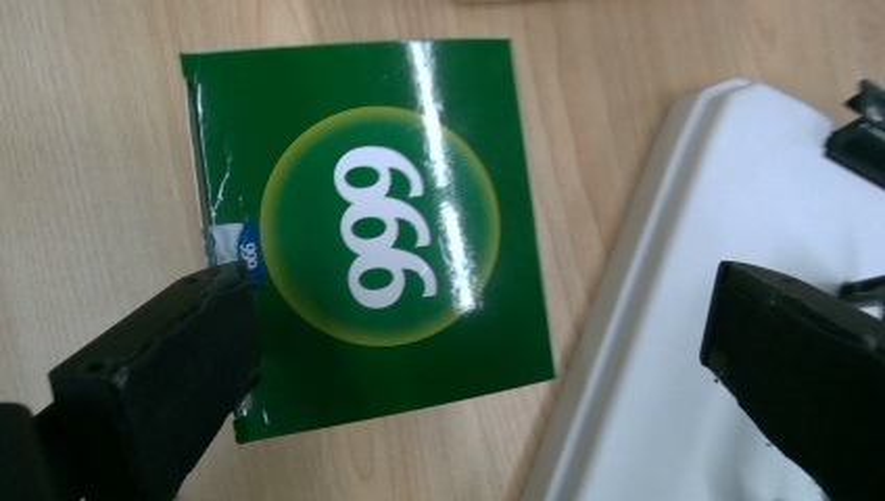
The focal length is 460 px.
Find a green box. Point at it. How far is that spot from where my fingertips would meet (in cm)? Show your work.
Where the fingertips would meet: at (477, 276), depth ≈ 11.2 cm
Green box: at (366, 201), depth ≈ 10.2 cm
Forward = object depth - fingertip depth = 10.2 - 11.2 = -1.0 cm
Right of the fingertips ≈ -2.6 cm
Down from the fingertips ≈ -1.7 cm
Total distance = sqrt(forward^2 + right^2 + down^2) = sqrt((-1.0)^2 + (-2.6)^2 + (-1.7)^2) = 3.3 cm
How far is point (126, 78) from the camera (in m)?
0.16
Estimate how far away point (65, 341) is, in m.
0.16
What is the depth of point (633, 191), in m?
0.20
